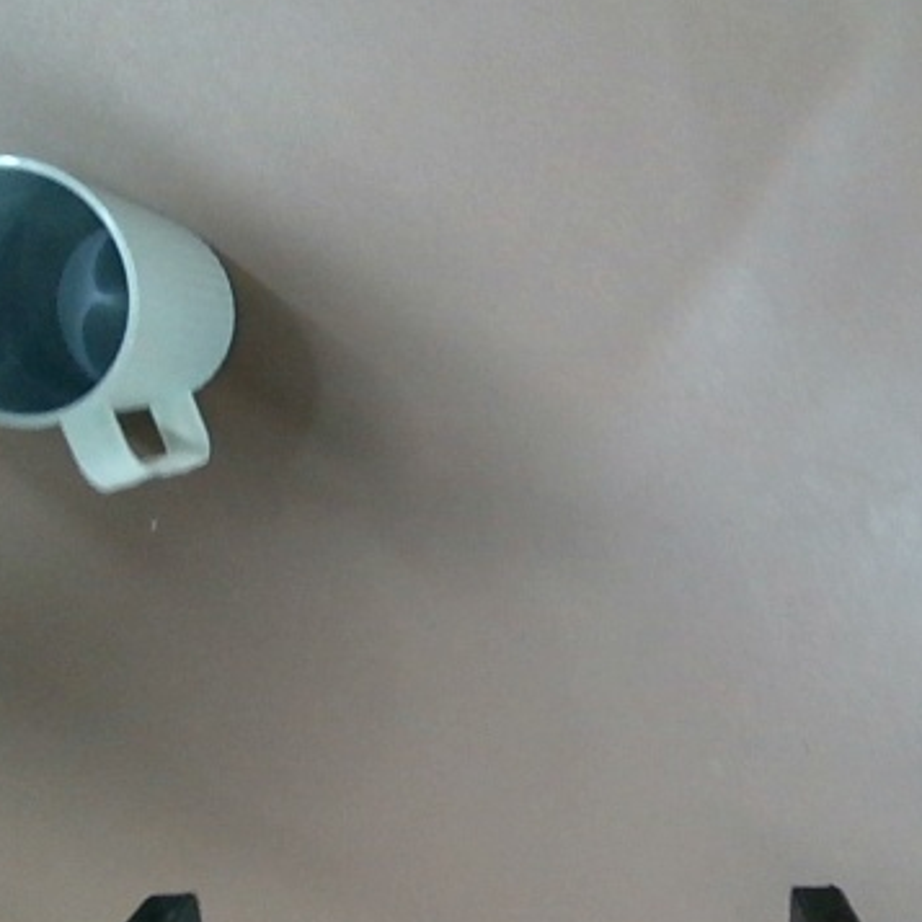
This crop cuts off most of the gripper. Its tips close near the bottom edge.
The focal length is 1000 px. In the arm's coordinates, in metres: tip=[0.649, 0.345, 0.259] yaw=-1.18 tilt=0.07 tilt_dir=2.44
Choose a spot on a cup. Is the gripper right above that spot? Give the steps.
Cup: pixel (52, 303)
Going straight down, the gripper lands at: (571, 593)
Offset right in the image ~ -0.197 m
Offset up in the image ~ 0.120 m
Image right, in the arm's axes = (cos(yaw), sin(yaw)) = (cos(-1.18), sin(-1.18)) = (0.381, -0.925)
Image up, in the arm's axes = (-sin(yaw), cos(yaw)) = (0.925, 0.381)
Move = offset right * image right + offset up * image up = -0.197 * (0.381, -0.925) + 0.120 * (0.925, 0.381) = (0.036, 0.228) m
New position = tip + move = (0.649, 0.345) + (0.036, 0.228) = (0.685, 0.573) m
Distance to move = sqrt(0.036**2 + 0.228**2) = 0.231 m
Lined up (within 0.02 m)? 0.231 >= 0.02, so no
